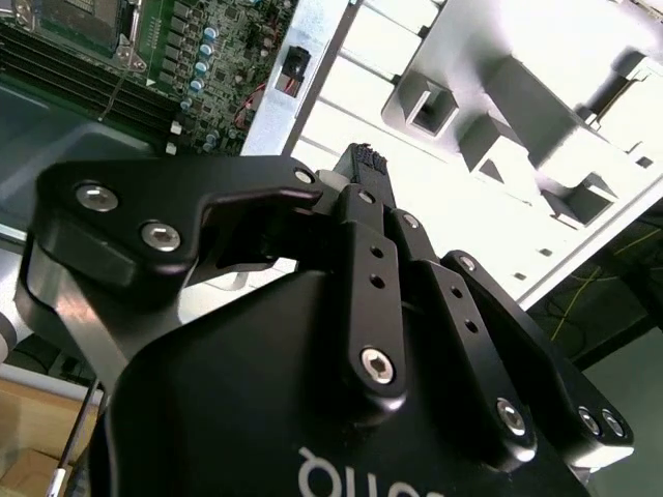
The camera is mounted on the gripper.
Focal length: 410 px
Depth of the point at (73, 291) from the viewer? It's 2.9 in away.
Say whether the point at (622, 323) is located less than 40 in from the camera that shot this. Reply YES or NO. NO
Need depth of the point at (385, 202) from the camera. Looks like 5.5 in.
Camera-to-point at (352, 348) range? About 2.8 in from the camera.
